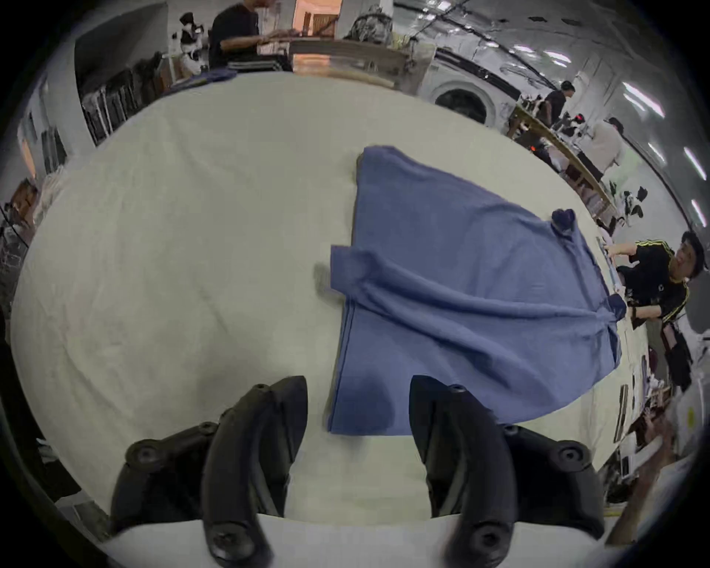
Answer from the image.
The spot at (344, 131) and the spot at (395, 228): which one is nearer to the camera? the spot at (395, 228)
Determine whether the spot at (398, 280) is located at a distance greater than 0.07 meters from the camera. yes
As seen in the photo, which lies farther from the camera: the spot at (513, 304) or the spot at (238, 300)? the spot at (513, 304)
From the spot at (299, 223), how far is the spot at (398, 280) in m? 0.102 meters
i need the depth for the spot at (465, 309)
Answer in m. 0.180 meters
